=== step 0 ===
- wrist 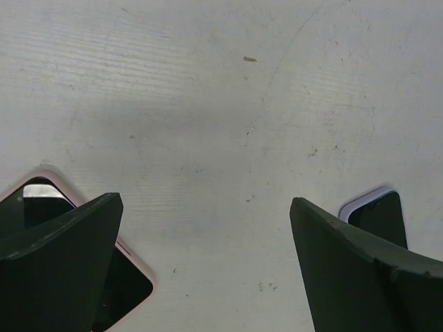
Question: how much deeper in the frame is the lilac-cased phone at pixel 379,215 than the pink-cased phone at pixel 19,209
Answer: 10.8 centimetres.

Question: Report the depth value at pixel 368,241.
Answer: 9.3 centimetres.

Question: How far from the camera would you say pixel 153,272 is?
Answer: 29.9 centimetres.

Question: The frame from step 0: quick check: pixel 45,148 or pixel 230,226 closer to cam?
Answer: Pixel 45,148.

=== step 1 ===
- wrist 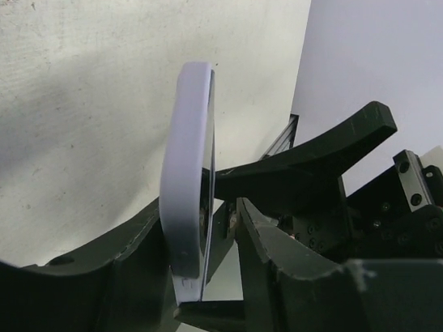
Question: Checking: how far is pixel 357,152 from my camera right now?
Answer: 17.5 centimetres.

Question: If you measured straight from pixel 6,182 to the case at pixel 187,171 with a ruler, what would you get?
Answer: 10.7 centimetres.

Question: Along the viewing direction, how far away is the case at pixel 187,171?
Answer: 10.0 centimetres.

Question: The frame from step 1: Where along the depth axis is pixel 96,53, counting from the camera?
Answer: 17.9 centimetres.

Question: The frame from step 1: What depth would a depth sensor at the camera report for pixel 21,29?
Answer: 13.8 centimetres.

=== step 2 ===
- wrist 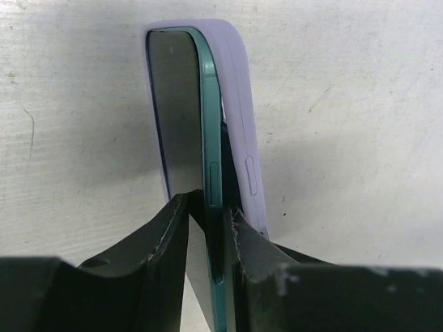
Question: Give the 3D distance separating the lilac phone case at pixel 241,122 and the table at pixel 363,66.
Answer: 15.3 centimetres.

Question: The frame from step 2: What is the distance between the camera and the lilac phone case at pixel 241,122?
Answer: 11.5 centimetres.

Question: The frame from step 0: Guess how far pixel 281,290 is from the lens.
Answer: 34.8 centimetres.

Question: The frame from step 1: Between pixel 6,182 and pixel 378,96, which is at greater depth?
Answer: Pixel 378,96.

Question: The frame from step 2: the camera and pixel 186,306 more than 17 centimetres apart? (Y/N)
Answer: Y.

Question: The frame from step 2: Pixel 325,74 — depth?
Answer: 21.3 centimetres.

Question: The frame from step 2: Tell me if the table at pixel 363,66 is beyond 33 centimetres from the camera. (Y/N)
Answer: N.

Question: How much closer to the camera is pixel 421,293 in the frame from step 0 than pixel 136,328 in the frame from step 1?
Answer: 2.8 centimetres.

